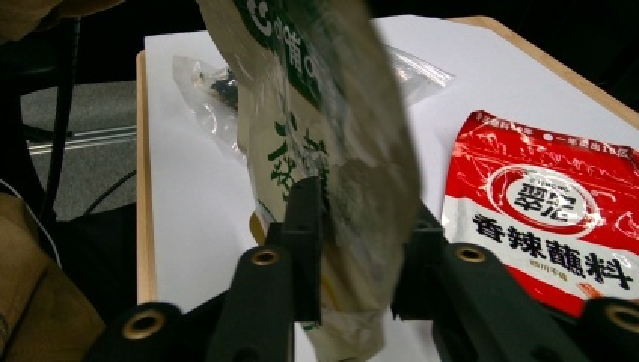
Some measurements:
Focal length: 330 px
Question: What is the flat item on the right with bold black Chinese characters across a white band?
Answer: It is a red-and-white packet of spicy dipping seasoning.

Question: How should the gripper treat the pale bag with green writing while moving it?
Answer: It should hold the soft bag firmly but gently, so that it neither slips nor gets squeezed hard enough to burst.

Question: How far is the surface at (371, 293) from the crumpled packet at (332, 113)? Roughly is fine.
Answer: Roughly 5 centimetres.

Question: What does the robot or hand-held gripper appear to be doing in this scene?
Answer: It appears to be picking up or moving a packaged item over a white tabletop.

